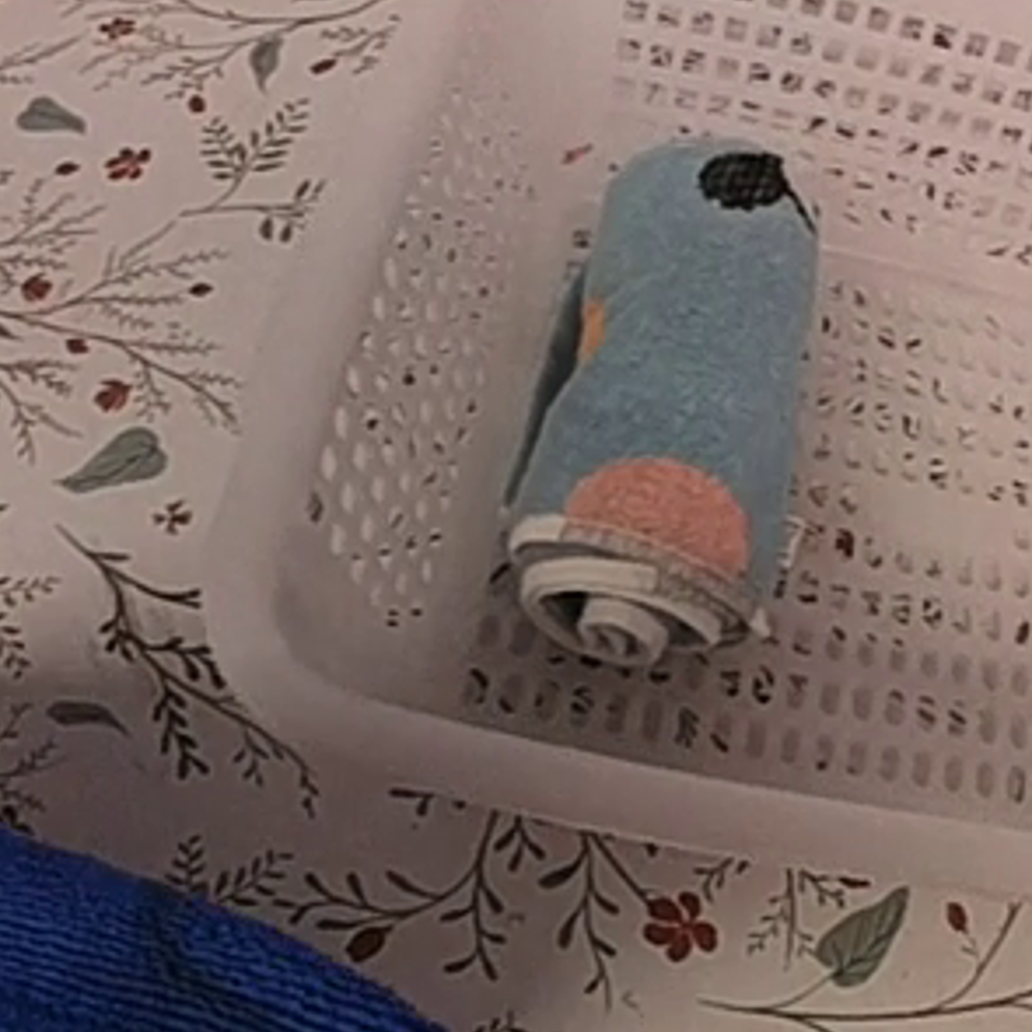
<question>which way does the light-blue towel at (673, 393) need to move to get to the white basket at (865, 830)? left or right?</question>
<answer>right</answer>
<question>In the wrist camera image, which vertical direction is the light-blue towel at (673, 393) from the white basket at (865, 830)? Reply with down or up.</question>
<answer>up</answer>
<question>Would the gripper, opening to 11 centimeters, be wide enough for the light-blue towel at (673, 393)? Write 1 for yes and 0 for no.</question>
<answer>1</answer>
